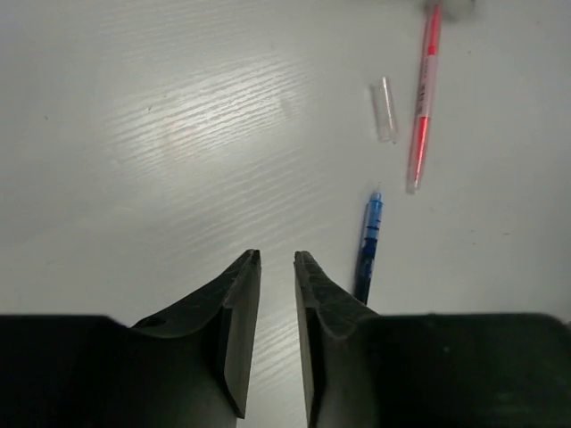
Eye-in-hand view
Can you tell me whether the spot at (188,215) or the spot at (434,178) is closer to the camera?

The spot at (188,215) is nearer the lens.

Estimate depth: the spot at (364,200).

24 cm or so.

depth of the spot at (265,55)

Its depth is about 22 cm.

As seen in the photo, which lies farther from the camera: the spot at (163,290) or the spot at (557,366)?

The farther one is the spot at (163,290).

